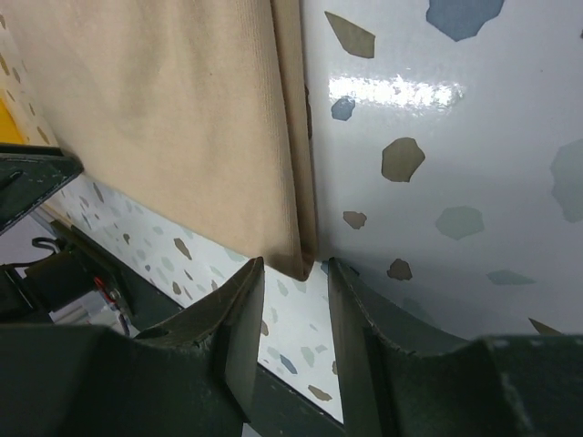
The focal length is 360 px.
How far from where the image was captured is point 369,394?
65 millimetres

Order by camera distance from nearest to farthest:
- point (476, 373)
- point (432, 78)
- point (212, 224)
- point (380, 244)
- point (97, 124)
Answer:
point (476, 373) < point (432, 78) < point (380, 244) < point (212, 224) < point (97, 124)

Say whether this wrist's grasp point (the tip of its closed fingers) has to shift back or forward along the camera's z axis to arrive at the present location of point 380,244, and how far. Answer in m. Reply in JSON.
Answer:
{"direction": "back", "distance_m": 0.021}

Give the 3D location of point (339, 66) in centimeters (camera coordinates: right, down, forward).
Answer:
(1.2, -4.7, 10.6)

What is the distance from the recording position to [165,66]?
0.493 ft

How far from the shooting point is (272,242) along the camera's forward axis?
0.504 feet

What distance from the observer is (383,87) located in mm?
100

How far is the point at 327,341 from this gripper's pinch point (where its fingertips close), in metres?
0.06

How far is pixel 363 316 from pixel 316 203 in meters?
0.06

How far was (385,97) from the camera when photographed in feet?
0.33

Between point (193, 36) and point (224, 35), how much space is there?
18 mm

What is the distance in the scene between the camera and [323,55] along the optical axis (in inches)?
4.22

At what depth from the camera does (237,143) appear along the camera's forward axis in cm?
13.9

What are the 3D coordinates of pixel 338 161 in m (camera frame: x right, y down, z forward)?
(0.014, -0.022, 0.123)

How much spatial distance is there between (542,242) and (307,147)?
7.6cm

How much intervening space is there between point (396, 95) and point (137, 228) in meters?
0.26

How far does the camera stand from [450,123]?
9.2 cm

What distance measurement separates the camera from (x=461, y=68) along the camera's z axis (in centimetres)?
8.5

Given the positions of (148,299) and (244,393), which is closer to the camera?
(244,393)

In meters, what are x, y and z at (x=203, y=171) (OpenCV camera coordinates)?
(-0.045, -0.025, 0.167)

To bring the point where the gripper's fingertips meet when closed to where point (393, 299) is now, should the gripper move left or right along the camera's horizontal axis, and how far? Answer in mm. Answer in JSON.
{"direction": "right", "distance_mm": 38}

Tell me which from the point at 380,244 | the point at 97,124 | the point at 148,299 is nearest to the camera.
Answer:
the point at 380,244

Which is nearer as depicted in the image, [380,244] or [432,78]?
[432,78]

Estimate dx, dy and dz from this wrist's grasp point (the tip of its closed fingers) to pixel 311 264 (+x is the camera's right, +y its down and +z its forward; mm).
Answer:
(7, 0, 8)

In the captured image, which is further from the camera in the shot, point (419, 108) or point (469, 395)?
point (419, 108)

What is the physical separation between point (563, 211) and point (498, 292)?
0.03 metres

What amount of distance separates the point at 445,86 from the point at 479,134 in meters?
0.01
